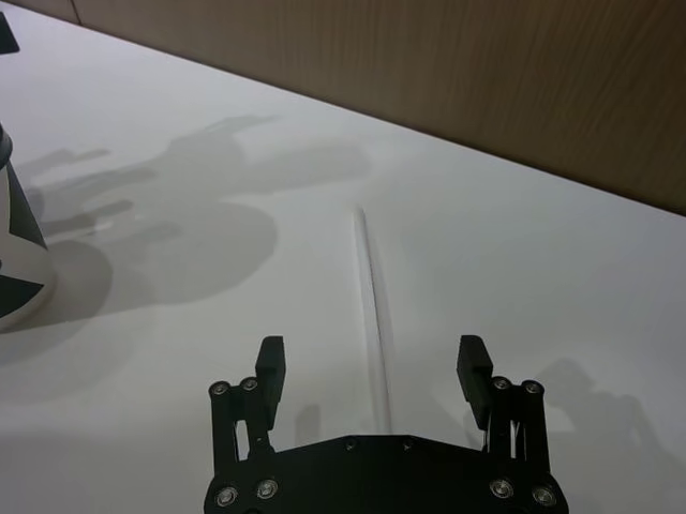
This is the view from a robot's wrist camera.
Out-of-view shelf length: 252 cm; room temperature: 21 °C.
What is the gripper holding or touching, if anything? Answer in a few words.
Nothing that can be seen

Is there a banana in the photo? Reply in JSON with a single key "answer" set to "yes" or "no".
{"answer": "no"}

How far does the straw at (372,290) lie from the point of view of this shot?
10.4 in

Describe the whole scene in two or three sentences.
A black two-fingered gripper reaches over a white surface, with a thin white stick-like object lying ahead of it. A wood-grain panel runs along the top, and part of a white and dark green object shows at the left edge. Soft shadows fall across the surface.

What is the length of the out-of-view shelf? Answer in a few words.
252 cm

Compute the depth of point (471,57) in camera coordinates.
13.4 in

